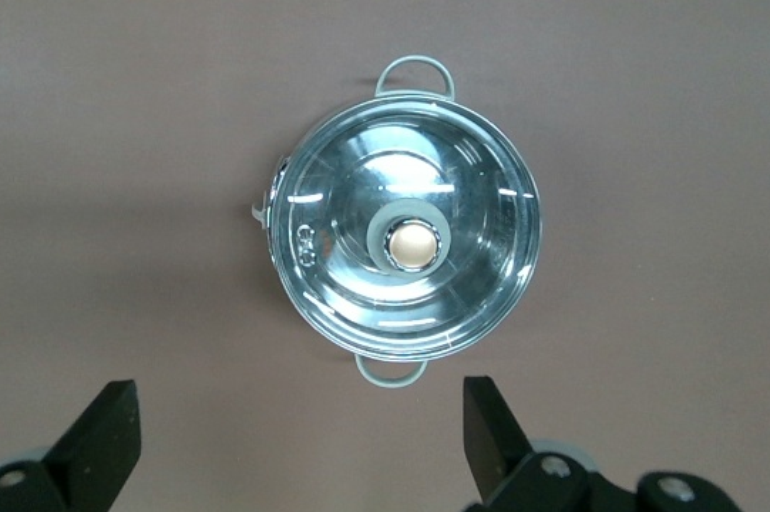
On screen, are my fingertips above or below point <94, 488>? above
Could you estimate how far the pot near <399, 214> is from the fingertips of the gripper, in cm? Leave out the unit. 29.7
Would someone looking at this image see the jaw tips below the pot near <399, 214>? yes
